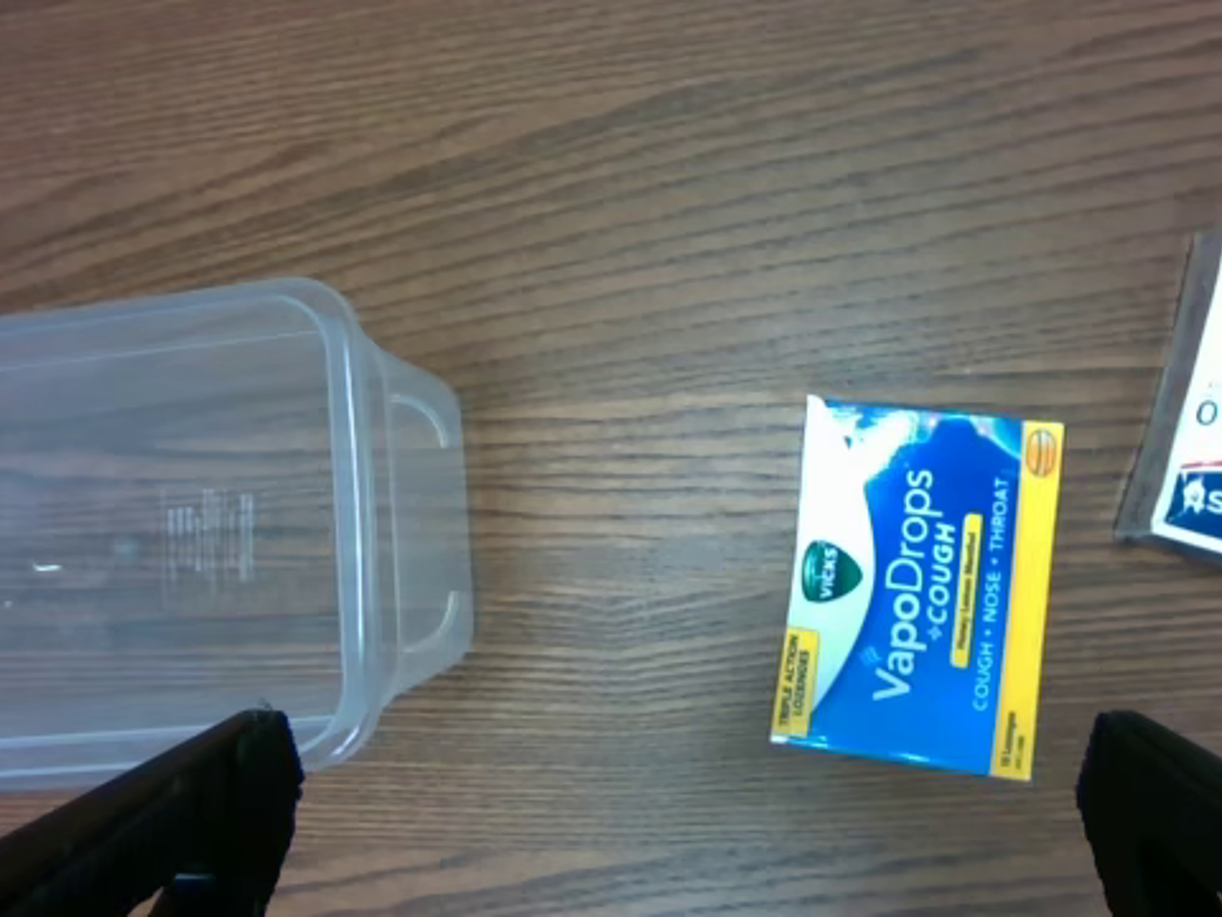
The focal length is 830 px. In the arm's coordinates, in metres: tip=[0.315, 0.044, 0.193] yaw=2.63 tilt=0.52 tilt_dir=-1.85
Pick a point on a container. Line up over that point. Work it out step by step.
Container: at (166, 467)
Where the gripper would land: (757, 598)
Gap right in the image ≈ -0.243 m
Gap up in the image ≈ 0.048 m
Image right, in the arm's axes = (cos(yaw), sin(yaw)) = (cos(2.63), sin(2.63)) = (-0.872, 0.490)
Image up, in the arm's axes = (-sin(yaw), cos(yaw)) = (-0.490, -0.872)
Move = gap right × image right + gap up × image up = -0.243 × (-0.872, 0.490) + 0.048 × (-0.490, -0.872) = (0.188, -0.161) m
Goal = tip + move = (0.315, 0.044) + (0.188, -0.161) = (0.503, -0.117) m
Length of the move = √(0.188² + (-0.161)²) = 0.248 m
Lined up before the move (within 0.02 m)? 0.248 ≥ 0.02, so no
